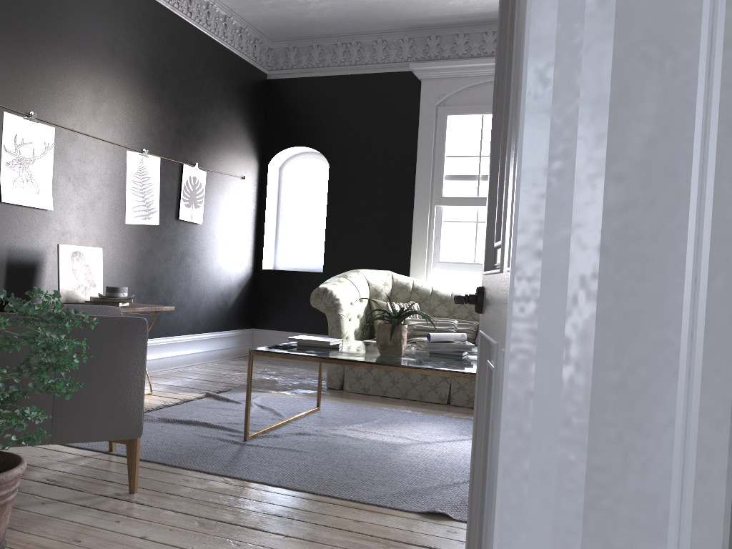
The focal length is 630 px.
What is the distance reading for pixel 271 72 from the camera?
791 cm

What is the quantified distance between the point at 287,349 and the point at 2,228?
2372 mm

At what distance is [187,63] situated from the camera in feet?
21.2

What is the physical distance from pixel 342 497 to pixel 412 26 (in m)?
5.78

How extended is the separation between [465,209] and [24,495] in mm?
5325

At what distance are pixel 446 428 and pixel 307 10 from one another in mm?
4821

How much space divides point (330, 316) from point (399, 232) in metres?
1.90

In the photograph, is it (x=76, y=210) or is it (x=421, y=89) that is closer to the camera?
(x=76, y=210)

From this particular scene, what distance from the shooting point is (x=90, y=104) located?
5266mm

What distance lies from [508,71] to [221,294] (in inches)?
237

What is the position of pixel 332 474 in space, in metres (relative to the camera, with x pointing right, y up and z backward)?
(-0.18, -0.97, -3.29)

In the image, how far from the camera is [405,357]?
3.90m

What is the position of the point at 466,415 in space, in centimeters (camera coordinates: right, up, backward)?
(79, -102, -501)

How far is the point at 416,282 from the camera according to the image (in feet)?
21.8

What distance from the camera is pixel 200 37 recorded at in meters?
6.62

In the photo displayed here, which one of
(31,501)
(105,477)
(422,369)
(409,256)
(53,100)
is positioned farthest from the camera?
(409,256)

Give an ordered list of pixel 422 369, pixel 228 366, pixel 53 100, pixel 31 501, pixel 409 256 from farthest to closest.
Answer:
1. pixel 409 256
2. pixel 228 366
3. pixel 53 100
4. pixel 422 369
5. pixel 31 501

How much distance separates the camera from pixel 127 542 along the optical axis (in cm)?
236

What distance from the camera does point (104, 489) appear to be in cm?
290

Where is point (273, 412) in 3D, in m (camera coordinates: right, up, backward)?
(-0.68, -0.92, -4.65)

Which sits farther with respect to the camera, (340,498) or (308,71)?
(308,71)

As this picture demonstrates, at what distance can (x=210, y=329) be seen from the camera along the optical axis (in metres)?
7.12

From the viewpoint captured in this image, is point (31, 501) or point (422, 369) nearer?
point (31, 501)
